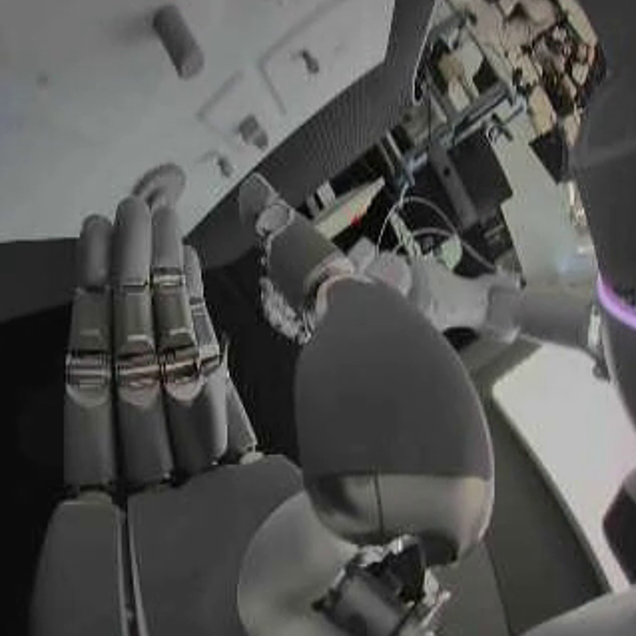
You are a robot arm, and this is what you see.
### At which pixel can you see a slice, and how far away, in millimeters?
I can't find the slice in this picture.

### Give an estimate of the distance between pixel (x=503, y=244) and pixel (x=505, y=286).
Roughly 2907 mm.

